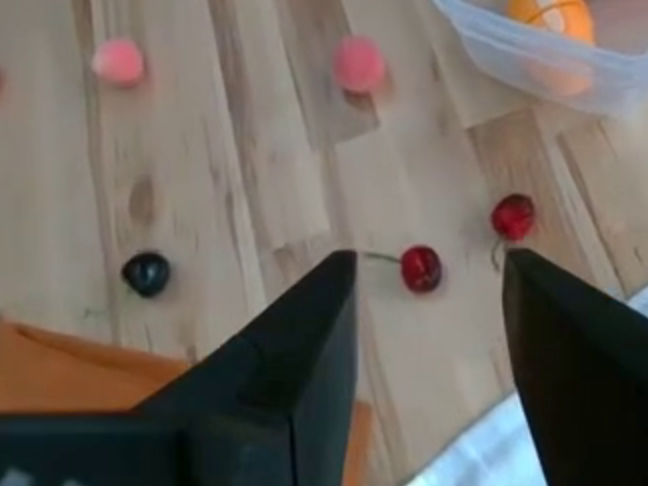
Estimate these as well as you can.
> To get to the orange toy fruit at (549, 11) in this view, which way must the pink fruit at (359, 63) slide, left or right?
right
> If you use the pink fruit at (359, 63) as a reference, is the dark purple fruit at (143, 275) on the left or the right in the photo?
left
> Is the pink fruit at (359, 63) less than 6 cm wide? True or false?
true
> Should the pink fruit at (359, 63) go down or up in the frame in order to reach the dark purple fruit at (143, 275)?
down
> For the orange toy fruit at (549, 11) to reach the dark purple fruit at (143, 275), which vertical direction in the image does it need to move?
down
